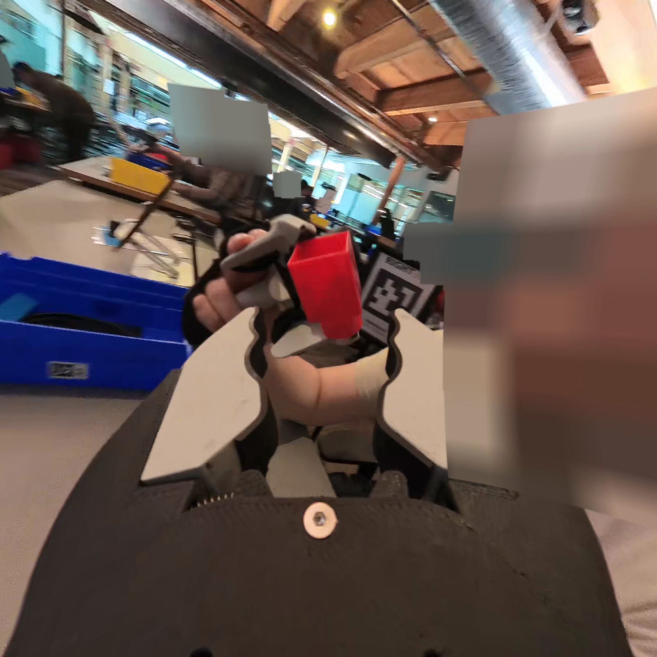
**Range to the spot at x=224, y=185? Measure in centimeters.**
The camera is 183.7 cm from the spot at x=224, y=185.

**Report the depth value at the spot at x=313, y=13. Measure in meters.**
4.196 m.

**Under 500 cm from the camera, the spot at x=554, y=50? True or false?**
True

